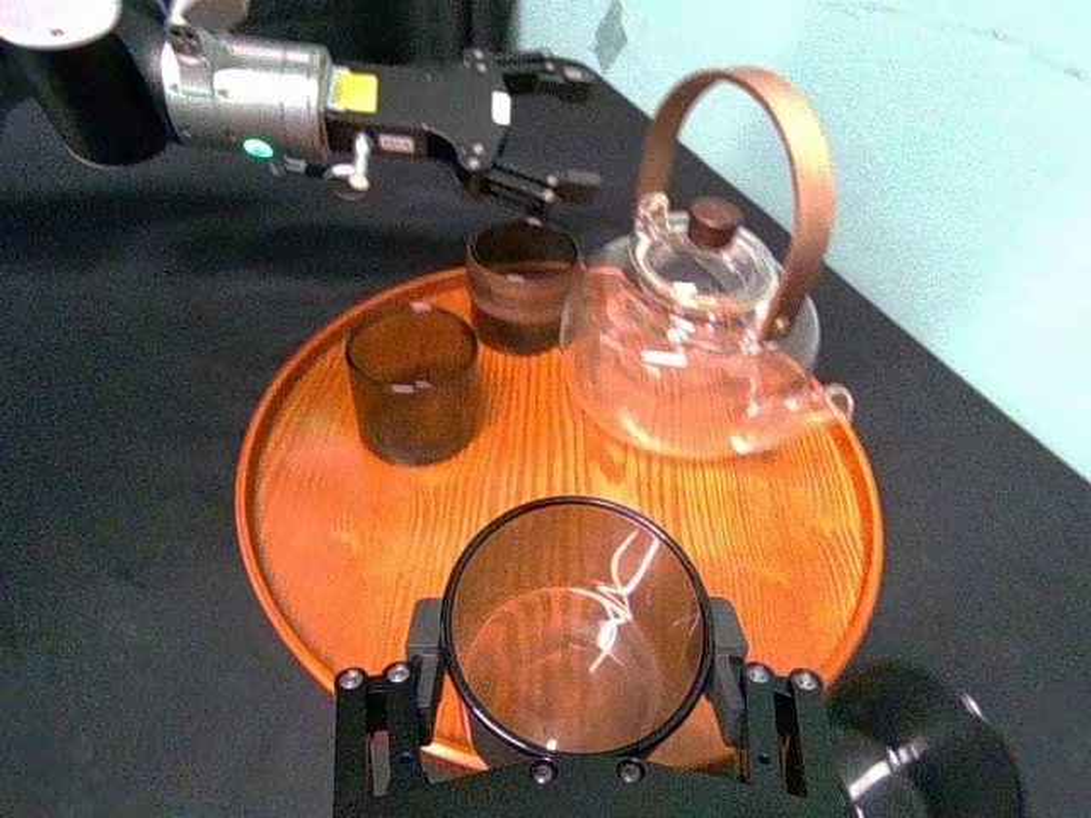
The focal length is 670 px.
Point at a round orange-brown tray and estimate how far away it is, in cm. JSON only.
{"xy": [350, 535], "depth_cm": 32.5}
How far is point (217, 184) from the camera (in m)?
0.56
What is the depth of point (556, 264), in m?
0.43
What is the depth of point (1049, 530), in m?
0.36
